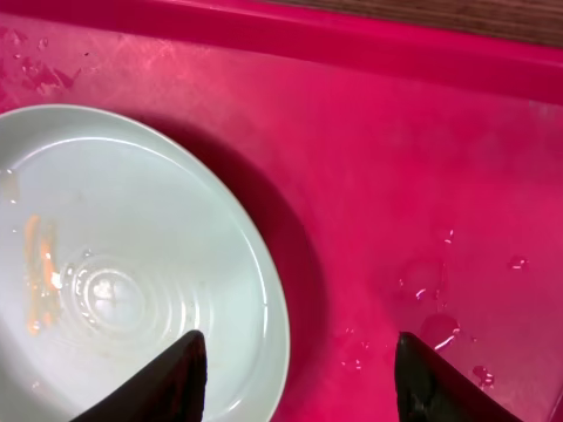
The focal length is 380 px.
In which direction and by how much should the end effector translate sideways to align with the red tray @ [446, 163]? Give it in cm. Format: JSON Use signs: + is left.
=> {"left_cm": -6}
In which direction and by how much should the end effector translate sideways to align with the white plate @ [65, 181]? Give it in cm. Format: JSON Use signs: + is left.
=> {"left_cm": 11}
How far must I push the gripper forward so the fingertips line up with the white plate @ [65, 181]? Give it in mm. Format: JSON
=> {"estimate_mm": 94}
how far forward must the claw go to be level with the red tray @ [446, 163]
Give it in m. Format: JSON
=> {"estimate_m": 0.07}
